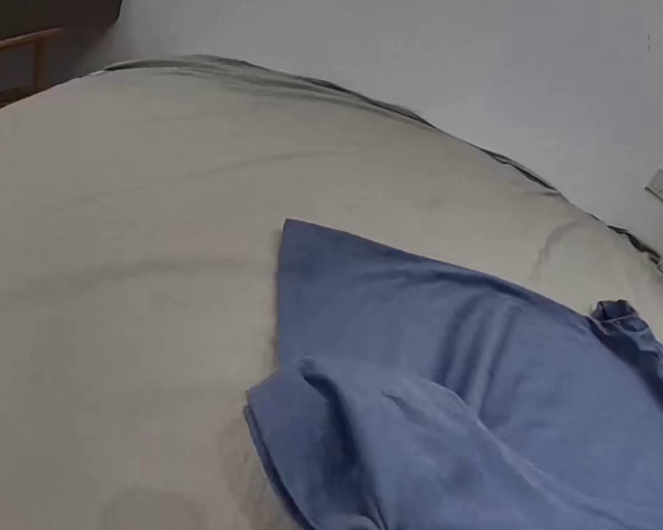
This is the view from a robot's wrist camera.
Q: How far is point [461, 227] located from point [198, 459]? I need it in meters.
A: That's roughly 0.416 m.
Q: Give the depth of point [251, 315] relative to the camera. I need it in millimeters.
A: That's 281 mm.
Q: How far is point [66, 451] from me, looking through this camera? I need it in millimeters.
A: It's about 169 mm away.
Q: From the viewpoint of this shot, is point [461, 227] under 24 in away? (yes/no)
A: yes
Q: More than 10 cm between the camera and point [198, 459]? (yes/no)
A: yes
